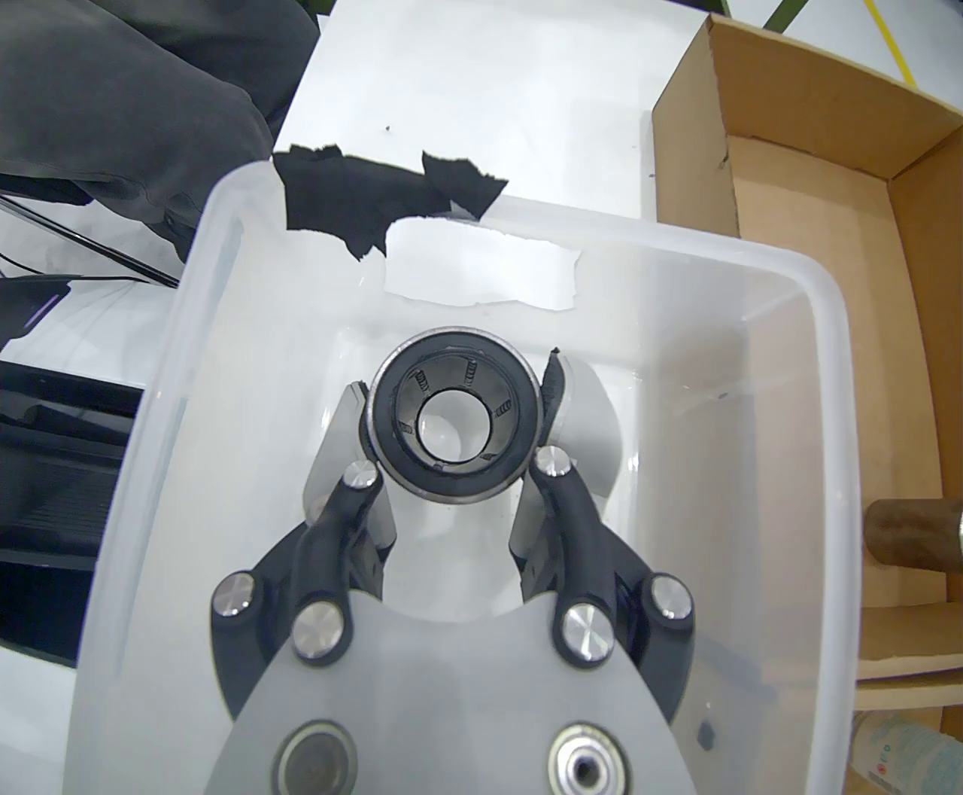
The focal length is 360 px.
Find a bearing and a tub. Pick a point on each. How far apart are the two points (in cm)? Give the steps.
Bearing: at (399, 451), depth ≈ 10.5 cm
Tub: at (829, 315), depth ≈ 10.5 cm
Offset across the image ≈ 14.0 cm
Depth offset = 10.5 − 10.5 = 0.0 cm
Distance = √(offset across the image² + depth offset²) = √(14.0² + 0.0²) = 14.0 cm
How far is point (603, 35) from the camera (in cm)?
26.3
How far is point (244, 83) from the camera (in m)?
0.40
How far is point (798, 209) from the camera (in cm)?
23.2
